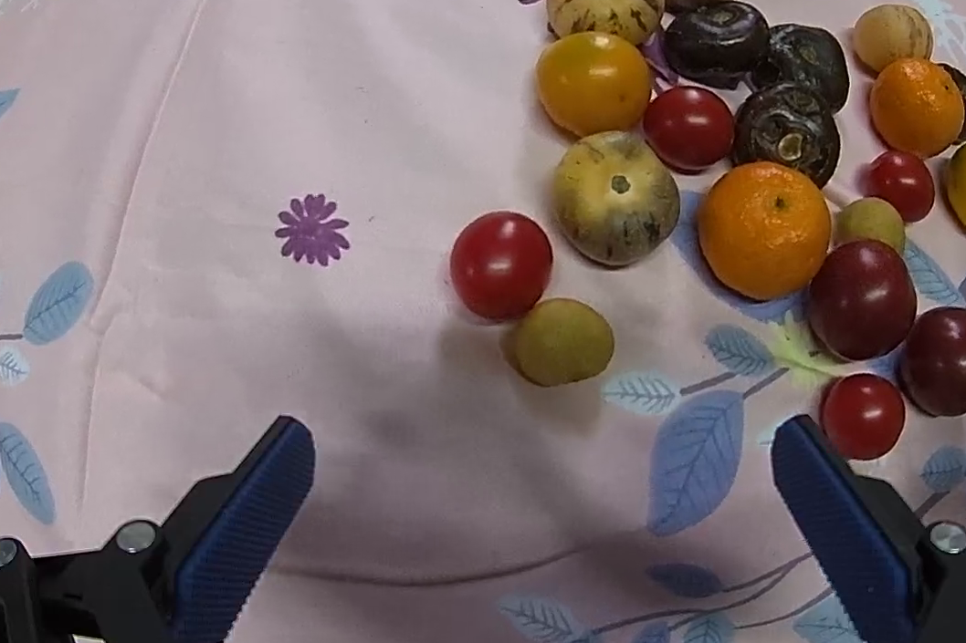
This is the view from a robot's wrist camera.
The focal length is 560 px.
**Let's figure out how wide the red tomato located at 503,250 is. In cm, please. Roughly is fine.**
3

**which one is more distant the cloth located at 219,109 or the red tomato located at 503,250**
cloth

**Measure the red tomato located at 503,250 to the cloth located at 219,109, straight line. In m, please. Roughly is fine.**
0.13

